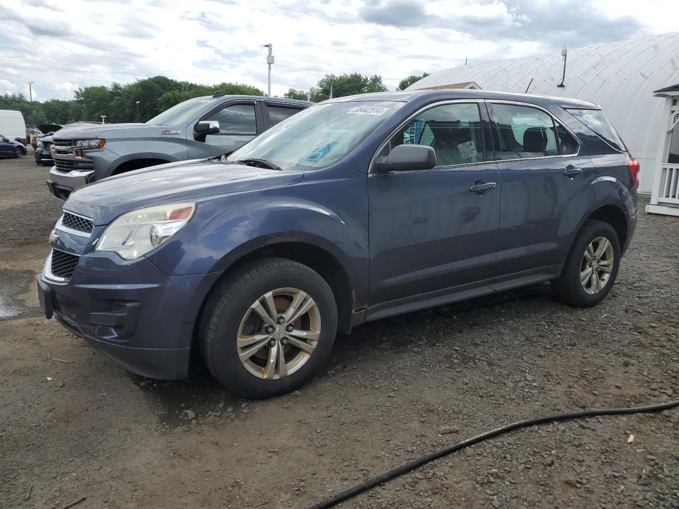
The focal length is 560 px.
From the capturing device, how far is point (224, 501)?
242 centimetres

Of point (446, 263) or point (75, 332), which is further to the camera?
point (446, 263)

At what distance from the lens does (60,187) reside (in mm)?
7867

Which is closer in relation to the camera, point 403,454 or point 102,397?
point 403,454

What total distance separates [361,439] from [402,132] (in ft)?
6.45

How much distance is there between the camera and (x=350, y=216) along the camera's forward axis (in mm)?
3416

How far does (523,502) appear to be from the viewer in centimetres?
241

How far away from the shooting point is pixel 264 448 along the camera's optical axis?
2809 mm

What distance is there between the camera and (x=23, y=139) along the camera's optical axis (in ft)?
121

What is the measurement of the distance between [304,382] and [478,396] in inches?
41.2

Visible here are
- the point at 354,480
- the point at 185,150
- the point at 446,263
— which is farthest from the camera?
the point at 185,150

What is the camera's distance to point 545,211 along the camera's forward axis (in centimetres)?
437

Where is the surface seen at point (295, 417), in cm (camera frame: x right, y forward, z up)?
(-24, 310, -90)

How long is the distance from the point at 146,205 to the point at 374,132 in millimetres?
1509

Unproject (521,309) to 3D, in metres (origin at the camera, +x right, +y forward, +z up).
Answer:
(1.60, 4.93, -0.49)

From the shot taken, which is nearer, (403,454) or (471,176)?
(403,454)

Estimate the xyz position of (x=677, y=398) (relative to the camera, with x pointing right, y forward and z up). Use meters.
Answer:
(2.04, 3.38, -0.87)

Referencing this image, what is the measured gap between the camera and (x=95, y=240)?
3.00 meters

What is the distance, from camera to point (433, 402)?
3.27 meters

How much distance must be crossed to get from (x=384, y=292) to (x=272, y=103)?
5.56m

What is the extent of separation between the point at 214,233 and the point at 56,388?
148 centimetres

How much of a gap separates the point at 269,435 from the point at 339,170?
5.26 ft

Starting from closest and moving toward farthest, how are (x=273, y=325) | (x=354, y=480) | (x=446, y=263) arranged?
1. (x=354, y=480)
2. (x=273, y=325)
3. (x=446, y=263)
